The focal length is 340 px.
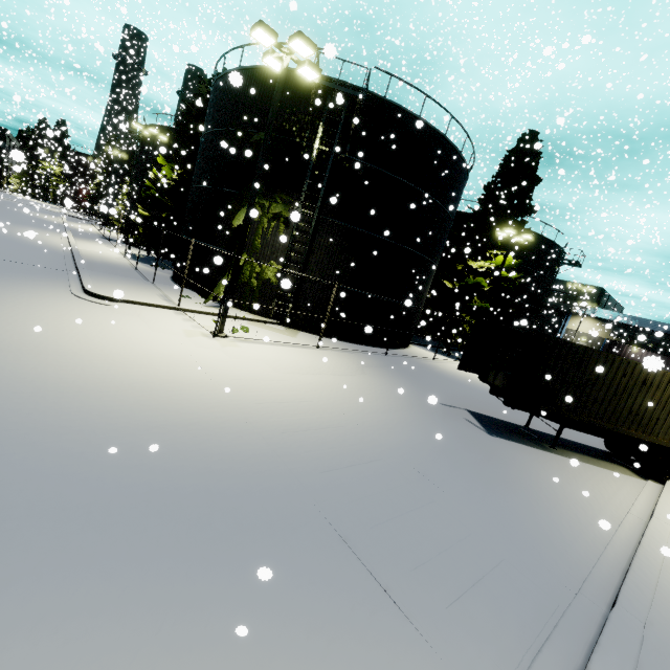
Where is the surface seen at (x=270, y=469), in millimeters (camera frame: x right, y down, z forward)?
(-1148, 2398, 5973)

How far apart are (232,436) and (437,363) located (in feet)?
56.1

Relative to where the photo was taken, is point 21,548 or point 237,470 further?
point 237,470

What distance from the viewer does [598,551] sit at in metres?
6.55

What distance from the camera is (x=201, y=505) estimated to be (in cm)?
474

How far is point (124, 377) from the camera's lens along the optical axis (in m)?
7.64

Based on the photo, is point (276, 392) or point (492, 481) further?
point (276, 392)

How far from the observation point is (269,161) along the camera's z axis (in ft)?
55.3

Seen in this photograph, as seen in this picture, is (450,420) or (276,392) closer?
(276,392)

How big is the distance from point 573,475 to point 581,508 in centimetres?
220

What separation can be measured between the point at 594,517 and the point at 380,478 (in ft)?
17.8

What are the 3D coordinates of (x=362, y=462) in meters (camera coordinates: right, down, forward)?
(0.59, 2.72, 7.16)

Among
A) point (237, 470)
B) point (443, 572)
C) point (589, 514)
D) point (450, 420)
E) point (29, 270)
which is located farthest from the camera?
point (29, 270)

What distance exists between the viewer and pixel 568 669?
3885mm

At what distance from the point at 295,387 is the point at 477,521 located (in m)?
5.83

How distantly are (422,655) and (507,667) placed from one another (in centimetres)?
105

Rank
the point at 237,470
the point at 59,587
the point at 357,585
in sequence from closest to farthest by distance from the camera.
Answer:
the point at 59,587 → the point at 357,585 → the point at 237,470

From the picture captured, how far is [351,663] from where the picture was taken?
334 centimetres

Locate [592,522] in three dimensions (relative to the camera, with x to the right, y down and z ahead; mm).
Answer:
(5802, 4242, 7562)

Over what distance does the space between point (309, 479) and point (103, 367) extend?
18.2 feet

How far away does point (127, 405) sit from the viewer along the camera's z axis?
6.58m

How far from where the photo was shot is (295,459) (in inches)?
257

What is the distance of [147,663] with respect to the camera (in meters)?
2.88
